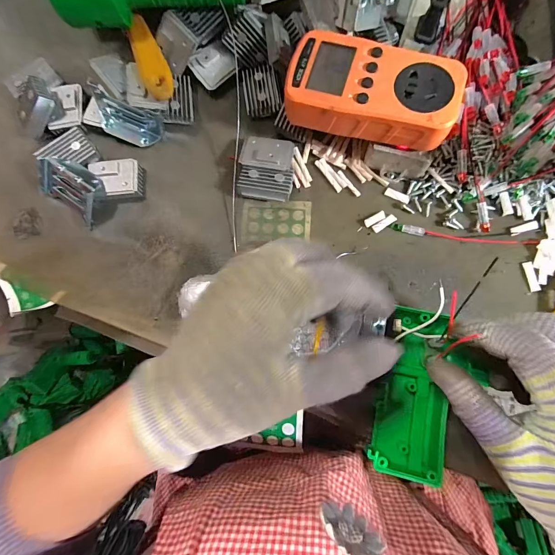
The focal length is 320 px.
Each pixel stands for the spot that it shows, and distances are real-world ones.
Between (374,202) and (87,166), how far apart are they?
262 mm

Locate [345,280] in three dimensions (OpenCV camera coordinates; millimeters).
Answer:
(33, 1, 158)

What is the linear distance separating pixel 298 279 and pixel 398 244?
164mm

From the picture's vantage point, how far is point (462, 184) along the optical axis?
0.29 metres

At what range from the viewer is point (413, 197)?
11.30 inches

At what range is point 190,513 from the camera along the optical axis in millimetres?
198

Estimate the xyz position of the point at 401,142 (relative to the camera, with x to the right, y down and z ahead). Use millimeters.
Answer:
(97, -106, 252)

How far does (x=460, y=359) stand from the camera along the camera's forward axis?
0.810ft

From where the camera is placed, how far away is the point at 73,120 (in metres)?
0.30

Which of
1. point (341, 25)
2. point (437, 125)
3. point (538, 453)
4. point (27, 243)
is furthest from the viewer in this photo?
point (27, 243)

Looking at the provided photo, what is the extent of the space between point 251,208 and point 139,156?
120 mm

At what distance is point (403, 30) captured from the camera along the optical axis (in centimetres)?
28.6

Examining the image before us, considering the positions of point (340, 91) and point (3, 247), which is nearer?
point (340, 91)

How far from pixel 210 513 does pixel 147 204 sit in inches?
9.58

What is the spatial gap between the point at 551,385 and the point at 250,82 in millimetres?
317

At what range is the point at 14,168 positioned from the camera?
0.32m

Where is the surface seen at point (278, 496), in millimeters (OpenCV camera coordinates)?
(1, 140, 209)

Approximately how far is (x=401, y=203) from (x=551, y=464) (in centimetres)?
20.3

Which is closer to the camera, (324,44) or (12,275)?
(324,44)

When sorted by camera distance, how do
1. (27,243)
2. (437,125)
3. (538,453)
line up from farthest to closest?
(27,243) → (437,125) → (538,453)

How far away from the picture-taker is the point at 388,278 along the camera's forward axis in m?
0.28

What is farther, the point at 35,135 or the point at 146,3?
the point at 35,135

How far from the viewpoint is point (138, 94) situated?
27.9cm
